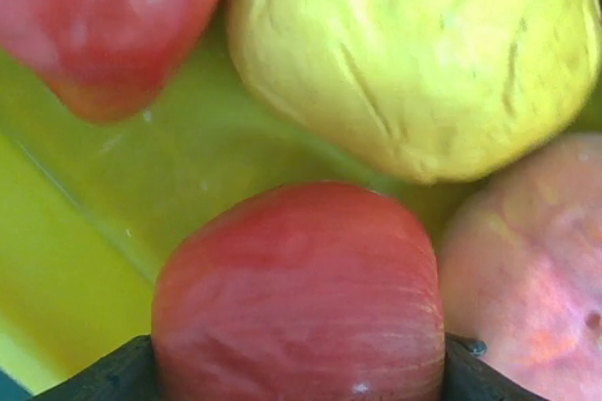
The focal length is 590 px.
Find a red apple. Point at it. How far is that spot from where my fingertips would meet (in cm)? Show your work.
Where the fingertips would meet: pixel (296, 352), depth ≈ 14.9 cm
Red apple: pixel (297, 307), depth ≈ 11.2 cm
Forward = object depth - fingertip depth = 11.2 - 14.9 = -3.7 cm
Right of the fingertips ≈ 0.1 cm
Down from the fingertips ≈ -1.3 cm
Straight-line distance = √(forward² + right² + down²) = √((-3.7)² + 0.1² + (-1.3)²) = 3.9 cm
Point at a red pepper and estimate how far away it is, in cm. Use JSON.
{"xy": [99, 16], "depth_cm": 9.5}
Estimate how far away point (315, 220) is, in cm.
11.9
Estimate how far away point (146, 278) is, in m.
0.19
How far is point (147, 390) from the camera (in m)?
0.12
